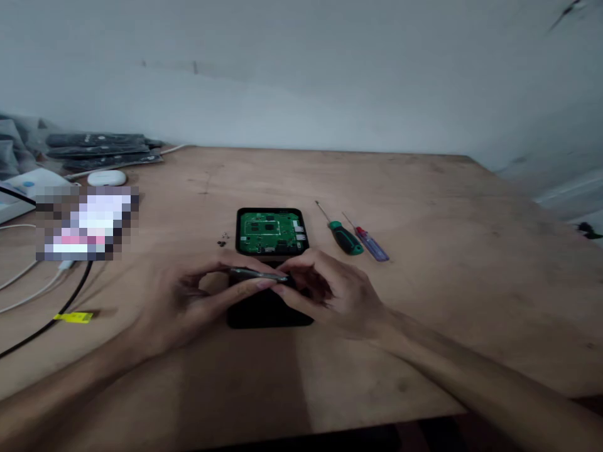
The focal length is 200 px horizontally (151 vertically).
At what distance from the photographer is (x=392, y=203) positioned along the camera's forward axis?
1.451ft

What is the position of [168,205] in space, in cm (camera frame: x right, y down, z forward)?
(-23.5, -4.9, 31.4)

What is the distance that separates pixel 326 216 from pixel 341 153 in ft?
0.94

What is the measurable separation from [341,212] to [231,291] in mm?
282

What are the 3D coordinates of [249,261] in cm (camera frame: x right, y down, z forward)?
(-4.6, 4.2, 16.9)

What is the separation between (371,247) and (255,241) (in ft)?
0.61

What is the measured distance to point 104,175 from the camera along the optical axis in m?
0.30

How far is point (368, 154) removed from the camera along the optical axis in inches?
22.36

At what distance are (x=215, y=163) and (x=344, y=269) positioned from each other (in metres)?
0.39

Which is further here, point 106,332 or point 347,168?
point 347,168

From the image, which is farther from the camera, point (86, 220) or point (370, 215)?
point (370, 215)

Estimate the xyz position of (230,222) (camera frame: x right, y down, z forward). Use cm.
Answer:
(-11.9, -0.7, 31.8)

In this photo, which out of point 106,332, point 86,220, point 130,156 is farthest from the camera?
point 130,156

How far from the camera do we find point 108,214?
270 mm

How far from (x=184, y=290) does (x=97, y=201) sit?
0.28 metres

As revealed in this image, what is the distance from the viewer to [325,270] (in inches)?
7.56

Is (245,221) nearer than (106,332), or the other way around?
(106,332)

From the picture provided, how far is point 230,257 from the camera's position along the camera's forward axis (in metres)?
0.16

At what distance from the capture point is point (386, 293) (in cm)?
30.4

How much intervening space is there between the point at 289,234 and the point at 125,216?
28.7cm

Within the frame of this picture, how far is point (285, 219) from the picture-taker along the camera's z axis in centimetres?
34.0

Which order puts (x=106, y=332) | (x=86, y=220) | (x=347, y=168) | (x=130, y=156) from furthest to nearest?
(x=347, y=168)
(x=130, y=156)
(x=86, y=220)
(x=106, y=332)

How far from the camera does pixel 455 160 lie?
62.8 centimetres
